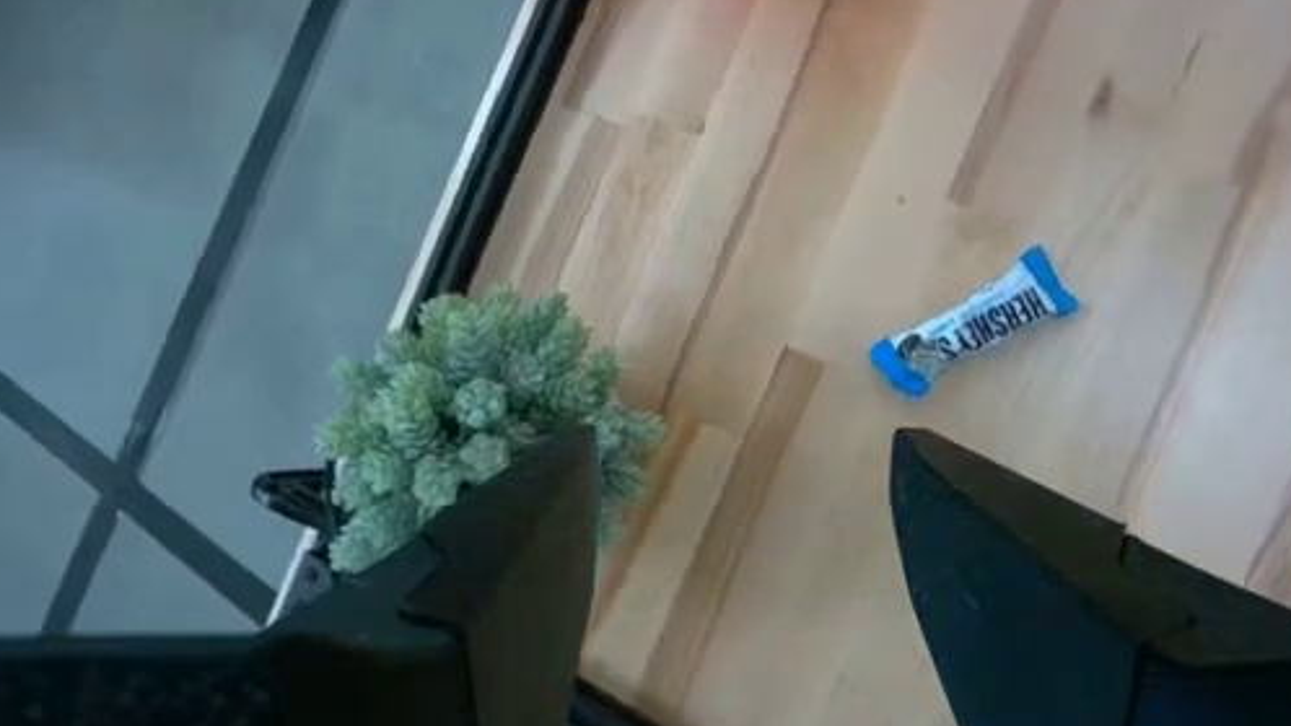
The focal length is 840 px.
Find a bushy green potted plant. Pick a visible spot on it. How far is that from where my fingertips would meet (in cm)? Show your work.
Where the fingertips would meet: at (749, 464), depth ≈ 11.0 cm
Bushy green potted plant: at (470, 385), depth ≈ 33.4 cm
Forward = object depth - fingertip depth = 33.4 - 11.0 = 22.4 cm
Right of the fingertips ≈ -9.0 cm
Down from the fingertips ≈ 0.8 cm
Total distance = √(forward² + right² + down²) = √(22.4² + (-9.0)² + 0.8²) = 24.2 cm
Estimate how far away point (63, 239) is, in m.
1.858
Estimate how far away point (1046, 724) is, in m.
0.071
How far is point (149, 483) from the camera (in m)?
1.687
